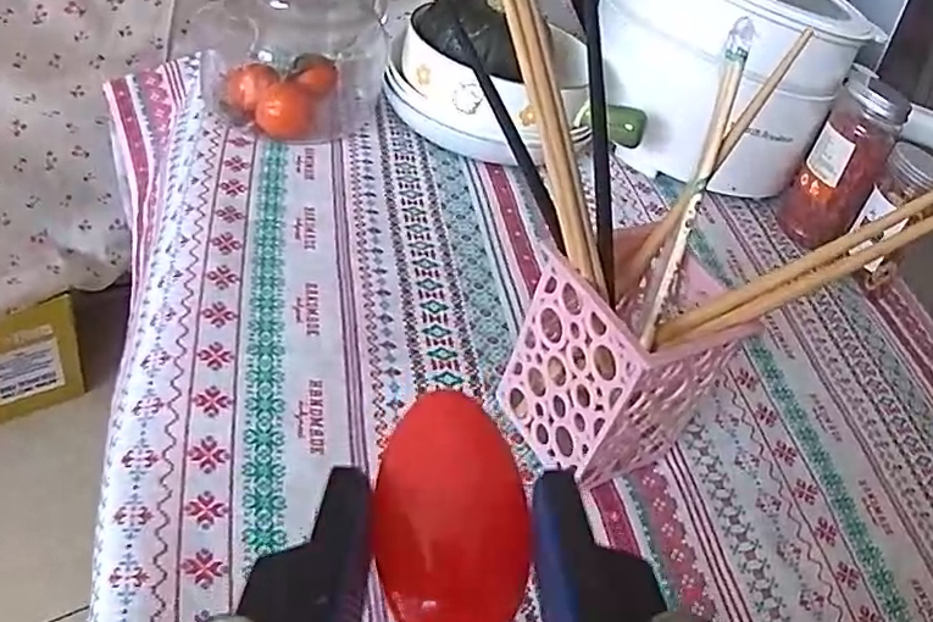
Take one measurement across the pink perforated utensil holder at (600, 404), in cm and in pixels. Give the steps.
Real span ≈ 9.1 cm
Opposite edges: (514, 350), (692, 413)
Span in pixels = √((692 - 514)² + (413 - 350)²) = 189 px
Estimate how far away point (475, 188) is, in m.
0.521
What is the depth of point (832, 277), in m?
0.275
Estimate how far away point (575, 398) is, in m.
0.324
